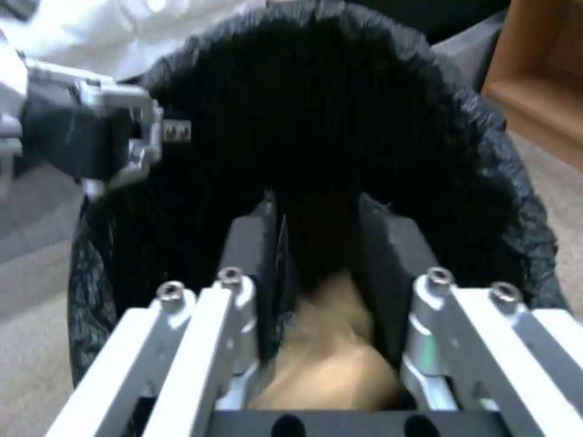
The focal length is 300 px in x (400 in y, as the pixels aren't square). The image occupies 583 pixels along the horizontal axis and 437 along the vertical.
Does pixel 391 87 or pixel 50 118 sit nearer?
pixel 50 118

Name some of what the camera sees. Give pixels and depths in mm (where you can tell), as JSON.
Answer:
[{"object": "tan paper", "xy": [331, 357]}, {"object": "bin", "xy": [328, 121], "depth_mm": 263}]

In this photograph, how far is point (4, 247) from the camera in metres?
0.601

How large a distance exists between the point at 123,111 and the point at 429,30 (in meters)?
0.793

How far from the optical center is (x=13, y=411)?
450 mm

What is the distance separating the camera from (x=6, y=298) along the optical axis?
56.1 centimetres

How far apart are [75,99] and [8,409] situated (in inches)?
20.70

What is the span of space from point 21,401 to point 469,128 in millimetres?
650

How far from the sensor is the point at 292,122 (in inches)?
10.28

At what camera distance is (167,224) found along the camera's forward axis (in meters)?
0.222

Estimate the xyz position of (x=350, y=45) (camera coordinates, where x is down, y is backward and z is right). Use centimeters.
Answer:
(-10.0, -22.8, 4.4)

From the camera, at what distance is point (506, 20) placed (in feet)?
2.643

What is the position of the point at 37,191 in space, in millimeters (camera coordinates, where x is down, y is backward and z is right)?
(-39, -570, -496)

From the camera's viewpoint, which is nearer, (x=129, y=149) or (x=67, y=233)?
(x=129, y=149)

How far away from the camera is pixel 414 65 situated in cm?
21.1

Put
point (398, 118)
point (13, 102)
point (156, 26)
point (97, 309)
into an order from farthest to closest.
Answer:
point (156, 26) > point (398, 118) > point (97, 309) > point (13, 102)

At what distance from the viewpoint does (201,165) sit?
0.239m

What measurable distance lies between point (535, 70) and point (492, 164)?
1039 millimetres
